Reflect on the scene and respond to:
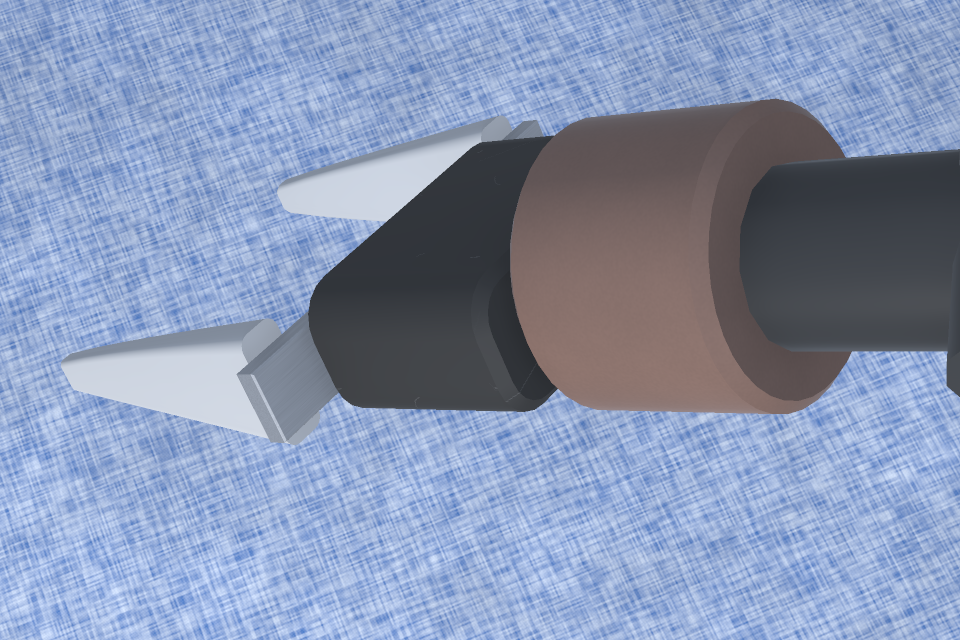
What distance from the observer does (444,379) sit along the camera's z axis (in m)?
0.474

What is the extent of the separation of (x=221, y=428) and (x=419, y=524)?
3.82 inches

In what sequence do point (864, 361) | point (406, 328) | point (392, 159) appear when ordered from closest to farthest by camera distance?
point (406, 328)
point (392, 159)
point (864, 361)

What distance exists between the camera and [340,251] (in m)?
0.926

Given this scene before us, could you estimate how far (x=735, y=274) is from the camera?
43.4cm

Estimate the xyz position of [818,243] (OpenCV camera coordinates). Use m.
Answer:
(0.070, -0.016, 0.422)

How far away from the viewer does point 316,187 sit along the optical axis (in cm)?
60.5

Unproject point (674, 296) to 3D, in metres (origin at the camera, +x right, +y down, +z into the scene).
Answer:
(0.041, -0.005, 0.431)

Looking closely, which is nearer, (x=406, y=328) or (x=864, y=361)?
(x=406, y=328)

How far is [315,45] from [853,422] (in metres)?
0.307

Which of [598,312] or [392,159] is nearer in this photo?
[598,312]

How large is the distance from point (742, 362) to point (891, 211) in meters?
0.047

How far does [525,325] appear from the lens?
0.461 metres

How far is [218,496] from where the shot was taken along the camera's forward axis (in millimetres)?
879

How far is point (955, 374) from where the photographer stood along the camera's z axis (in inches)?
15.67

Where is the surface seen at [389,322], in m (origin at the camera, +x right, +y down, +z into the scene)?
(-0.021, 0.001, 0.475)

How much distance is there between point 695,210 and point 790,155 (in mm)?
35

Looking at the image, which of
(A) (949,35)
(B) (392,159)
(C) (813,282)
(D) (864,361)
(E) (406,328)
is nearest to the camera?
(C) (813,282)

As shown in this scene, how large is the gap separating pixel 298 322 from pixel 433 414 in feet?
1.304

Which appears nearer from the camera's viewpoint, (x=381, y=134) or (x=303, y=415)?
(x=303, y=415)

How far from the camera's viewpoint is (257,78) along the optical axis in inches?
37.83

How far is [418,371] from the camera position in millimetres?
477

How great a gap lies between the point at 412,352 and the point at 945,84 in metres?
0.556
